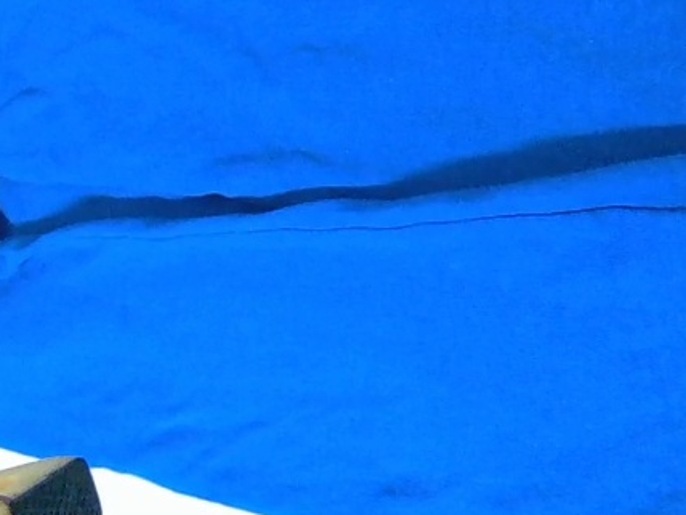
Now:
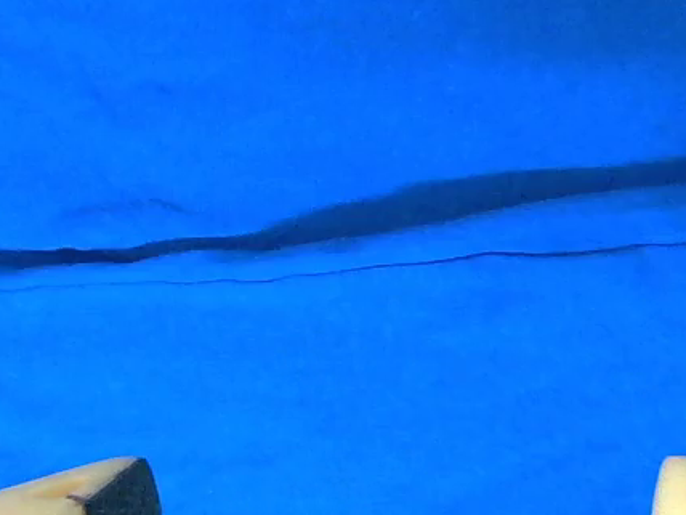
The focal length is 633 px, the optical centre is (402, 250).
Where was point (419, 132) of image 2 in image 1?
[552, 89]
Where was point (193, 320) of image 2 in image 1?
[322, 266]
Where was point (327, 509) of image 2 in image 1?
[437, 453]
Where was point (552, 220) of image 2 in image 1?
[681, 176]
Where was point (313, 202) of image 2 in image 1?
[444, 157]
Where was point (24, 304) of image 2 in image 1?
[170, 248]
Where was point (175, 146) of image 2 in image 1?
[317, 104]
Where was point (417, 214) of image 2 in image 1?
[545, 168]
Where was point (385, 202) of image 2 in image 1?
[514, 157]
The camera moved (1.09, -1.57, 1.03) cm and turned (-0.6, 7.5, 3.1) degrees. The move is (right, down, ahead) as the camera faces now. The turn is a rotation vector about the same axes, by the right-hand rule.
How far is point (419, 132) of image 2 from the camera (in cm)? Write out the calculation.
Match in image 1: (552, 89)
Lens distortion: small
Without the rotation = (552, 89) rotated by (0.6, -7.5, -3.1) degrees = (458, 80)
Shift in y = 80 - 132 = -52 px
Pixels from centre = 80 - 250 = -170 px
Depth = (focal length * move down - pixels from centre * move ahead) / shift = (633 * (-1.57) - (-170) * 1.03) / (-52) = (-993.81 - (-175.1)) / (-52) = -818.71 / (-52) = 15.7 cm
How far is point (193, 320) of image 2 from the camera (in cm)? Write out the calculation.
Match in image 1: (322, 266)
Lens distortion: small
Without the rotation = (322, 266) rotated by (0.6, -7.5, -3.1) degrees = (237, 266)
Shift in y = 266 - 320 = -54 px
Pixels from centre = 266 - 250 = 16 px
Depth = (focal length * move down - pixels from centre * move ahead) / shift = (633 * (-1.57) - 16 * 1.03) / (-54) = (-993.81 - 16.48) / (-54) = -1010.29 / (-54) = 18.7 cm
